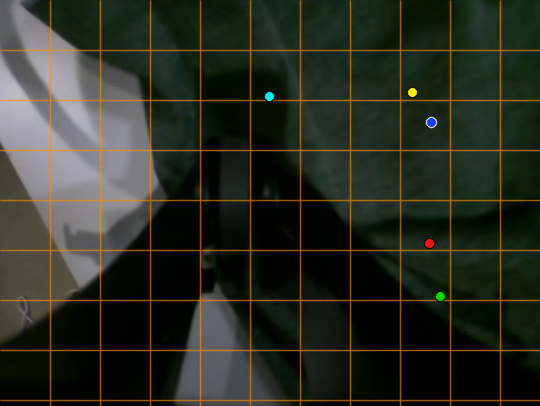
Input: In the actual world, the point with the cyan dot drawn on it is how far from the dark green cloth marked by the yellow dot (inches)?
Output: 2.0
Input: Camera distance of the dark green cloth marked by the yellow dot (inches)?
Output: 4.9
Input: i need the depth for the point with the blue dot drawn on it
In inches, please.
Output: 4.9
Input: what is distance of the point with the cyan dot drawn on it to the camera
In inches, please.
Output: 5.3
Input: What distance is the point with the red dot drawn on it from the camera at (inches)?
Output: 5.1
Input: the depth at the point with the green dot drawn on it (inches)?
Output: 5.3
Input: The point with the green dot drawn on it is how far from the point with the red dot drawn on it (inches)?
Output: 0.8
